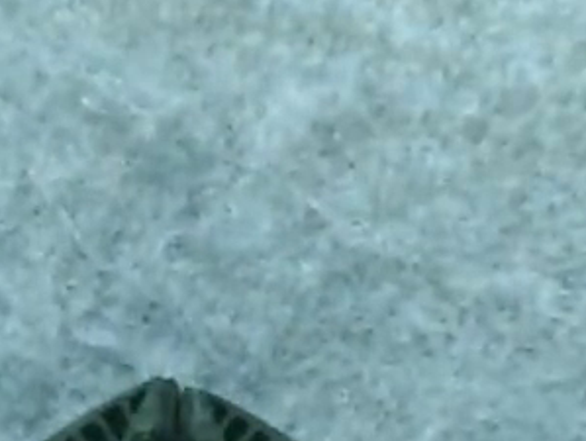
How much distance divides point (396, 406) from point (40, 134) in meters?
0.07

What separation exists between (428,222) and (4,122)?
0.236ft

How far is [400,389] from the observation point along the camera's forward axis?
0.14 metres

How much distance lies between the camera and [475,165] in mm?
146

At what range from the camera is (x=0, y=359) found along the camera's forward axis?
0.14m

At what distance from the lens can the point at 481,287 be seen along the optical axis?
144 millimetres

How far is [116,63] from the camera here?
147mm

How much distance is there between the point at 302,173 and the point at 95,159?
3.4 centimetres

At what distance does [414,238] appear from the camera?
0.14 m

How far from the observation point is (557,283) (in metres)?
0.14

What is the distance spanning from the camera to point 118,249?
143mm

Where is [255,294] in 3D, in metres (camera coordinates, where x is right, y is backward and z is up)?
(-0.006, -0.143, -0.012)

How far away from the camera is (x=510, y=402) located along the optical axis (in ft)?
0.46

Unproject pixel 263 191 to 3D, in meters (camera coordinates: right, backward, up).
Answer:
(-0.005, -0.145, 0.005)

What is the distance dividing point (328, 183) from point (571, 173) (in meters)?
0.04

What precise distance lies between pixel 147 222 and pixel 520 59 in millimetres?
67

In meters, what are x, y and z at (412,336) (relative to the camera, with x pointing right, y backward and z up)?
(0.019, -0.142, -0.019)
